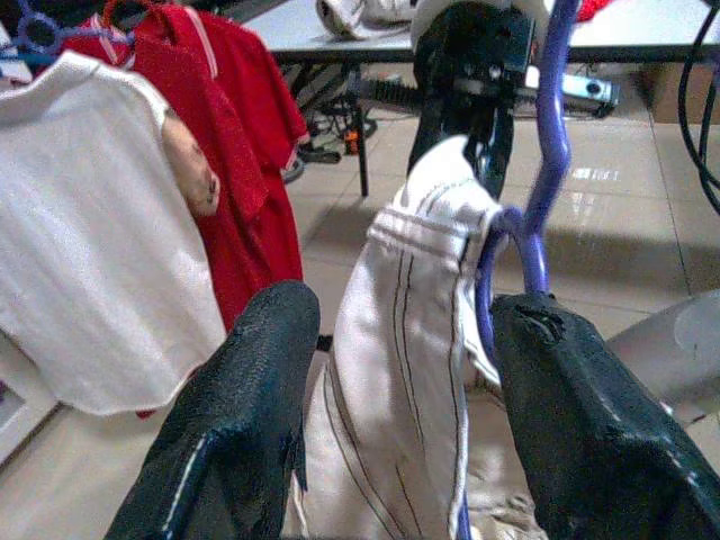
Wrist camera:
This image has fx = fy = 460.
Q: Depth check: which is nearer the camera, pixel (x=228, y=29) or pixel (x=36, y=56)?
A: Pixel (x=36, y=56).
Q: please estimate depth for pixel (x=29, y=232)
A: 21.9 inches.
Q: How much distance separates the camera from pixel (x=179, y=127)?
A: 22.3 inches.
